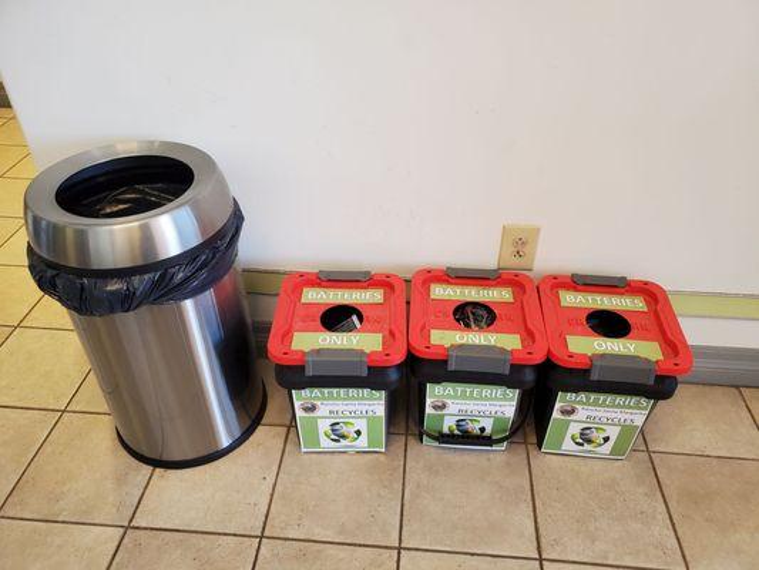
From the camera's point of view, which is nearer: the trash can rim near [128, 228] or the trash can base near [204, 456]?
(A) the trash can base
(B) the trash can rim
(B) the trash can rim
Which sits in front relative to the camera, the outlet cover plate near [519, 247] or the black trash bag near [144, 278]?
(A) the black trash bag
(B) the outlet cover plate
(A) the black trash bag
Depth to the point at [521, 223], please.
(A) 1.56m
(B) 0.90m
(A) 1.56m
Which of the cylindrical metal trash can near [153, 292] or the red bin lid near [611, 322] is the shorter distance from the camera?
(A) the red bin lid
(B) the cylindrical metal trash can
(B) the cylindrical metal trash can
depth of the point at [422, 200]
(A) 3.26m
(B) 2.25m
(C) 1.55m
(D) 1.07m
(C) 1.55m
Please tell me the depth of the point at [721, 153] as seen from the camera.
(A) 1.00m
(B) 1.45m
(B) 1.45m
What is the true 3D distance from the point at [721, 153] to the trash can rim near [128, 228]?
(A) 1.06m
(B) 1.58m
(A) 1.06m
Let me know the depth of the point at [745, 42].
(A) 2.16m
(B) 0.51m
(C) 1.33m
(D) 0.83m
(C) 1.33m
